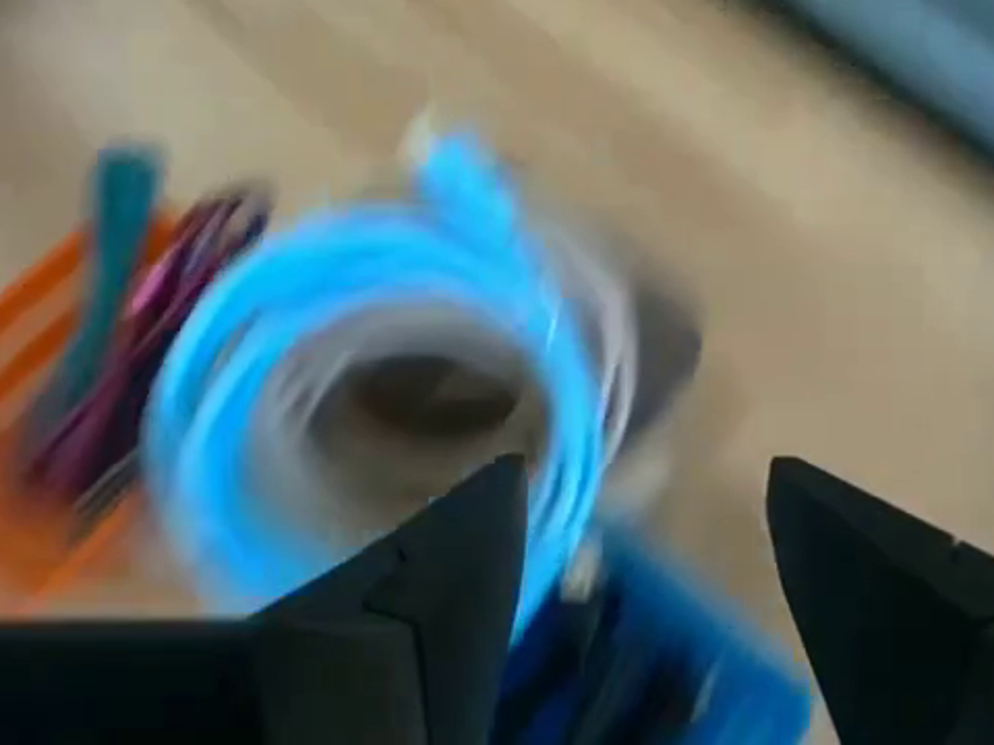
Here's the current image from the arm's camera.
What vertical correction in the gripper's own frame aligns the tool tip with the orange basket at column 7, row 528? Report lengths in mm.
105 down

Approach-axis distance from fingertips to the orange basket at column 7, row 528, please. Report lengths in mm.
142

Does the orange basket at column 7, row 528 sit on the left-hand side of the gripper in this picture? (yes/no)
Yes

